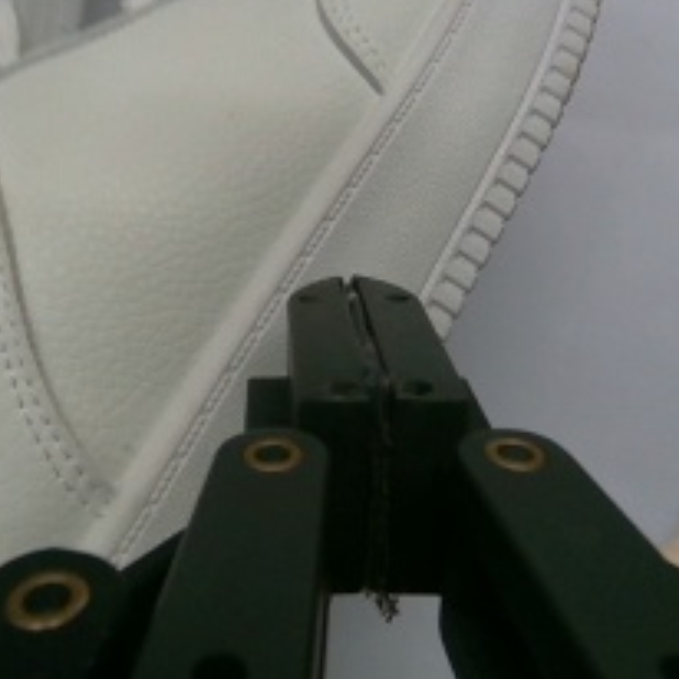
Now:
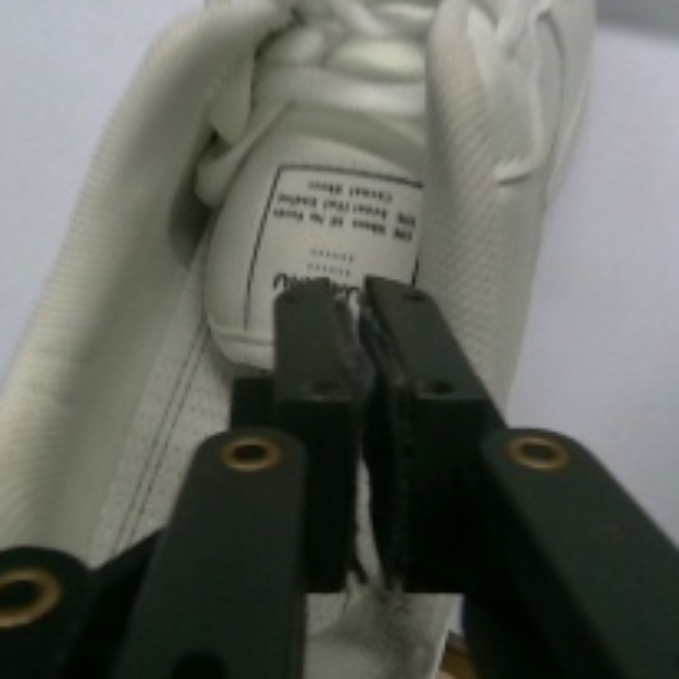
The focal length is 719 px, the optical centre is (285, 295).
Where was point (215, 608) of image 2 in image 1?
on the gripper
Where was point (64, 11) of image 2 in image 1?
out of view
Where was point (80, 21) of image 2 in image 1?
out of view
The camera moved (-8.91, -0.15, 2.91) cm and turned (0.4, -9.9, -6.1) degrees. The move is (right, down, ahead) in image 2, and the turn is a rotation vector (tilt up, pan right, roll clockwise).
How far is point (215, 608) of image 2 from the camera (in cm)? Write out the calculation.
In image 1: it moves with the camera, so can't triangulate
Depth by eye ≈ 5.1 cm
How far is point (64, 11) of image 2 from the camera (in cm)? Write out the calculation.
In image 1: out of view, so can't triangulate
Depth by eye ≈ 30.5 cm
